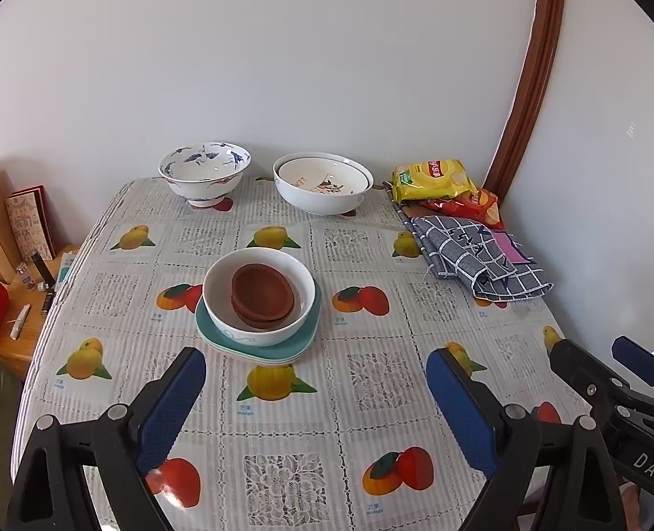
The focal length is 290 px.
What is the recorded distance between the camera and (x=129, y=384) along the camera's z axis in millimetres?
260

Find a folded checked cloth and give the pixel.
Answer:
(477, 259)

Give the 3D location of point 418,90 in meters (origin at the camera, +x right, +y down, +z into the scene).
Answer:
(0.217, -0.406, 0.569)

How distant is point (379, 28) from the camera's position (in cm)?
45.8

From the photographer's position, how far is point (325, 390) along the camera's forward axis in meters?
0.310

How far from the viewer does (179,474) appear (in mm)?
205

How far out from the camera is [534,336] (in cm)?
41.7

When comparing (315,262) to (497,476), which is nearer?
(497,476)

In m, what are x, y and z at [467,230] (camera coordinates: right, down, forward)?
(0.278, -0.070, 0.528)

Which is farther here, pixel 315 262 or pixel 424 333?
pixel 315 262

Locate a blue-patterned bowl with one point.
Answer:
[205,174]

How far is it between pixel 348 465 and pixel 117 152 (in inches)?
29.47

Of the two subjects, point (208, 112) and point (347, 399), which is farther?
point (208, 112)

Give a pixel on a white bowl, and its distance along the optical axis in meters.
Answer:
(218, 301), 0.299 meters

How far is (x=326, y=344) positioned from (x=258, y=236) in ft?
0.703

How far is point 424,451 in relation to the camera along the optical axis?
26.6 centimetres

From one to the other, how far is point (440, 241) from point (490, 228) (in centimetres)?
19.1

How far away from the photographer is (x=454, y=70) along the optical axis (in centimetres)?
53.3

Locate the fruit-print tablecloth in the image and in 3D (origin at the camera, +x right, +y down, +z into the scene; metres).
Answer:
[283,421], at (-0.045, 0.163, 0.274)

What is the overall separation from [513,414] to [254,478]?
10.17 inches

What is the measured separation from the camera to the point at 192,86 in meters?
0.479
